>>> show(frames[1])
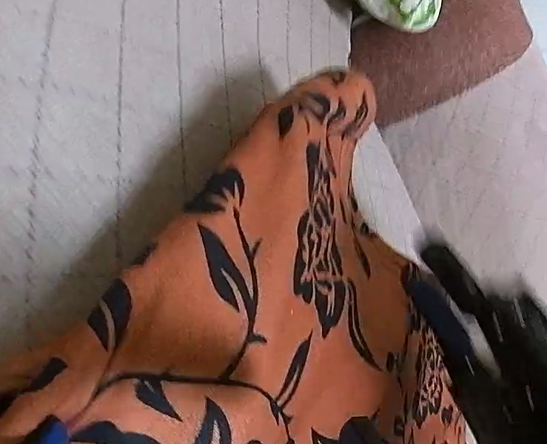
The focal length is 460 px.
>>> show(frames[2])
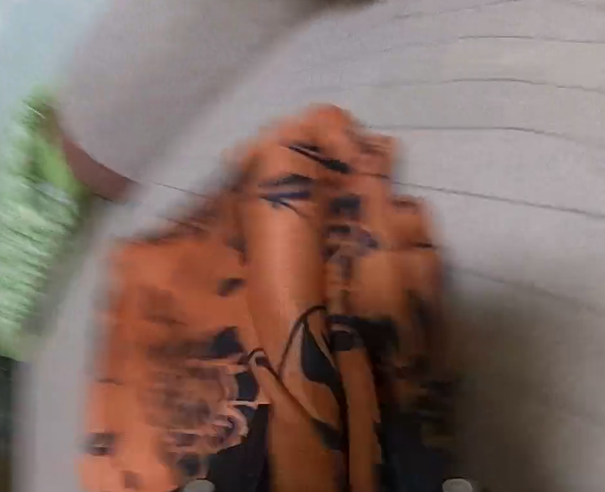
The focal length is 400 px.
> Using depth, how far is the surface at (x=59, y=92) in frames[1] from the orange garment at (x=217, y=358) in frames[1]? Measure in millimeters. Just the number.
110
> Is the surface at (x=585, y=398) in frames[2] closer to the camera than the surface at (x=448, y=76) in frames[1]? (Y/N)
Y
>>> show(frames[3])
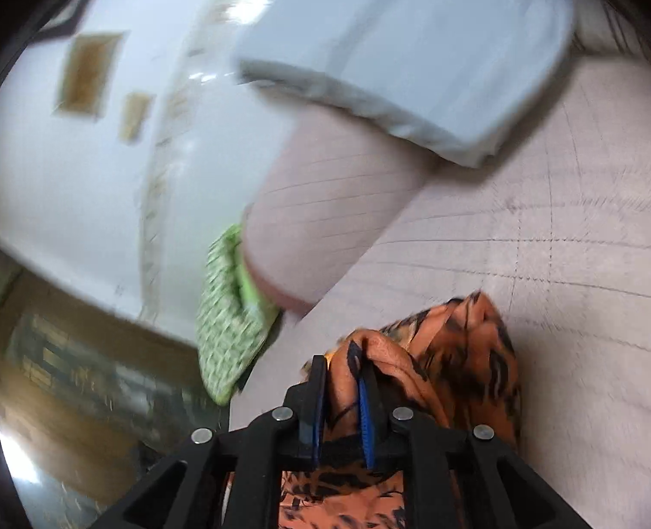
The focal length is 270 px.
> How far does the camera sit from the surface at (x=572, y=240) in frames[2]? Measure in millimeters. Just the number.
106
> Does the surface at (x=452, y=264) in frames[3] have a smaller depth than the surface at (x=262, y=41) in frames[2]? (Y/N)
Y
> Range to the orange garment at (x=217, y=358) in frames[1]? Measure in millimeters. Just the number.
142
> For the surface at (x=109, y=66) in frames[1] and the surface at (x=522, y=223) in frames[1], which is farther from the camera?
surface at (x=522, y=223) in frames[1]
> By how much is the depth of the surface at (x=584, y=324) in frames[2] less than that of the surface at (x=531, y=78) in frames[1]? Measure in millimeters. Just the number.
360
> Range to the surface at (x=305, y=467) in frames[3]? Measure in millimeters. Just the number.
58
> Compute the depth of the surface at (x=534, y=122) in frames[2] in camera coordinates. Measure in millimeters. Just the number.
133
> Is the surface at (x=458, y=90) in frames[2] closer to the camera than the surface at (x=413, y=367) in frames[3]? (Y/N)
N
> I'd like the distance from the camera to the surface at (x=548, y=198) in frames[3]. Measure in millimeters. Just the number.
159
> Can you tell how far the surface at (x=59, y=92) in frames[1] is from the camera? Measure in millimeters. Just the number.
148
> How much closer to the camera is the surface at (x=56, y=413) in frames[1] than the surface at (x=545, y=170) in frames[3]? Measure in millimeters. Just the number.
71
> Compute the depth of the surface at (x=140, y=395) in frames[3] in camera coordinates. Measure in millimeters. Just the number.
943
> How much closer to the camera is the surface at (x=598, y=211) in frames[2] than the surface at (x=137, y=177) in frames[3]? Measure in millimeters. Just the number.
609
